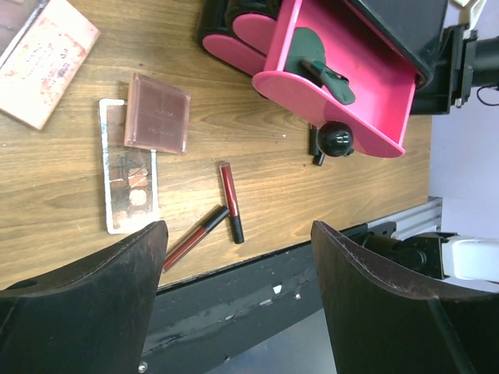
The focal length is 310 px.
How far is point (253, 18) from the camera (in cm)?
25.4
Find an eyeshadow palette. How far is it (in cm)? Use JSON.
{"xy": [130, 171], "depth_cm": 30.2}
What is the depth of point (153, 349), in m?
0.34
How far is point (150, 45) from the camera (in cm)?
30.8
